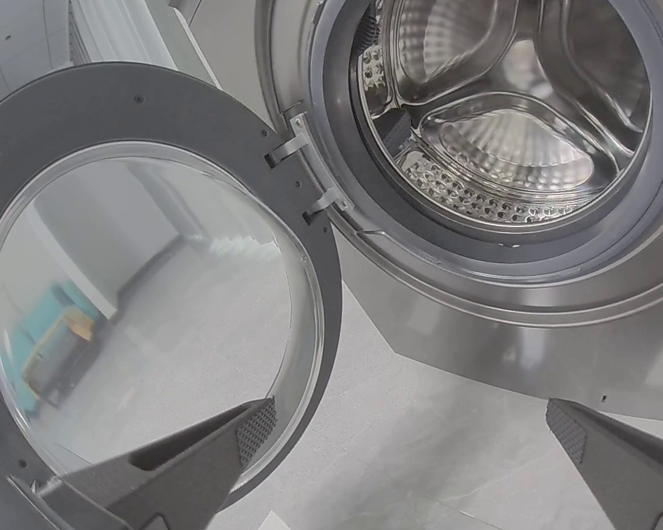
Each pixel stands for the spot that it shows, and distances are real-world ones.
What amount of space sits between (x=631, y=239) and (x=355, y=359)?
654mm

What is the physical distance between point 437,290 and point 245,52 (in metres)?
0.343

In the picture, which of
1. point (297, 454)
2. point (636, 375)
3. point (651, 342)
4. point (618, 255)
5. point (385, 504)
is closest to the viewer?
point (618, 255)

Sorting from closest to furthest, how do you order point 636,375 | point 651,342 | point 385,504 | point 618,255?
point 618,255 → point 651,342 → point 636,375 → point 385,504

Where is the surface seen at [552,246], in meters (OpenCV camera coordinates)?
(0.198, -0.016, 0.214)

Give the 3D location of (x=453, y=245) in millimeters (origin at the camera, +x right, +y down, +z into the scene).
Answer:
(134, -21, 300)

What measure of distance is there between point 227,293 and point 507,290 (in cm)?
133.2

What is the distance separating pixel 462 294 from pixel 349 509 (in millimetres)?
450

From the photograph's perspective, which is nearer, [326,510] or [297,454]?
[326,510]

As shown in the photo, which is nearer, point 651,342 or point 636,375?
point 651,342

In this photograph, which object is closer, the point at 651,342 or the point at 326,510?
the point at 651,342

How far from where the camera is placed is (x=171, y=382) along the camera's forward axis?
3.591 ft

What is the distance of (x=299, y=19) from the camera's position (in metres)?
0.214

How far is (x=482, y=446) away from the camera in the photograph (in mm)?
394

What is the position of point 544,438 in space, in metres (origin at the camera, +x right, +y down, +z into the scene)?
(0.319, 0.285, 0.339)

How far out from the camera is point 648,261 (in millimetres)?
128

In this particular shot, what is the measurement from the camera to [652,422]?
8.99 inches

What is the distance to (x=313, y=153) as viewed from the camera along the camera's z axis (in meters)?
0.291

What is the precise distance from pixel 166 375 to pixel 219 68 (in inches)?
48.09

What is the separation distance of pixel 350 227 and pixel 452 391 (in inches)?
15.49

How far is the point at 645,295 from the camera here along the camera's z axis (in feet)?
0.475

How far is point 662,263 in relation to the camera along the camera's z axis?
12.1 cm

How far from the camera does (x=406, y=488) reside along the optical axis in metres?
0.412
